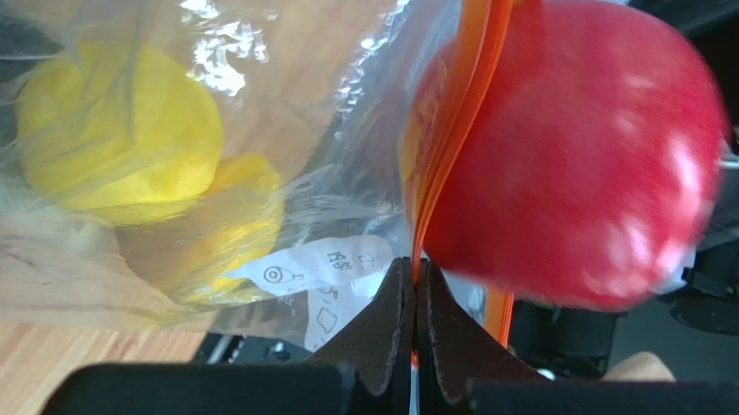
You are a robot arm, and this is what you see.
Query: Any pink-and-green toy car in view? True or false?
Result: False.
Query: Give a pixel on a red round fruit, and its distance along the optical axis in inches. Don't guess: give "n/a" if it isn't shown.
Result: x=581, y=152, 4.5 inches
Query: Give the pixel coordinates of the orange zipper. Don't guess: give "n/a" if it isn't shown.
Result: x=474, y=60
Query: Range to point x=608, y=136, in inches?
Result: 4.4 inches.
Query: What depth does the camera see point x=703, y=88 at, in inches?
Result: 4.5 inches.
